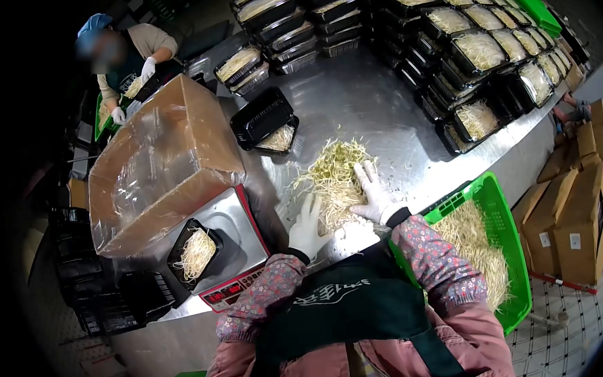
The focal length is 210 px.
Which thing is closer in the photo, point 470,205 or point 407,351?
point 407,351

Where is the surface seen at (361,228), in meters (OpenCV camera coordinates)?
(0.165, 0.112, 0.571)

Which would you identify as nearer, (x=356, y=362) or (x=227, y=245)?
(x=356, y=362)

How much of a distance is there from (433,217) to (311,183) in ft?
1.176

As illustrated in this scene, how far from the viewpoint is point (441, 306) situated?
27.1 cm

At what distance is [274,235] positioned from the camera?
2.103 ft

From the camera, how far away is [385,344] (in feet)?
0.634

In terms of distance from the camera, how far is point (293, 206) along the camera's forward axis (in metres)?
0.618

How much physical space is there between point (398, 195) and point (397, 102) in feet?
1.068

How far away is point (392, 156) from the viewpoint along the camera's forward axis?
1.964 feet

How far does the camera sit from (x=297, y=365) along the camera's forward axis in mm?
196

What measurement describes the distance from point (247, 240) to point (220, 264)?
0.341 feet

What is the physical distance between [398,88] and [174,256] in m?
0.909

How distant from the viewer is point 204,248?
1.653 ft

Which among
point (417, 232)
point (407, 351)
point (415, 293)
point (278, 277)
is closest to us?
point (407, 351)

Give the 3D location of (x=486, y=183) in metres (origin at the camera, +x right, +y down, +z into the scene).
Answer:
(0.579, -0.013, 0.482)

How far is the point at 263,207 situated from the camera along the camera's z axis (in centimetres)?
64.8

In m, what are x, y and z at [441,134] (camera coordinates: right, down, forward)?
(0.445, -0.172, 0.555)

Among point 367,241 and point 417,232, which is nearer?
point 417,232

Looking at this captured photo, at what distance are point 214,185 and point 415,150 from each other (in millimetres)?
604

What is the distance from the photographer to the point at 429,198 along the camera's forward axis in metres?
0.546

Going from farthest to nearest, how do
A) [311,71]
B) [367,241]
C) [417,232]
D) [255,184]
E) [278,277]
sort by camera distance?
1. [255,184]
2. [311,71]
3. [367,241]
4. [278,277]
5. [417,232]

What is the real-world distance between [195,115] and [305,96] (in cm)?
39.0
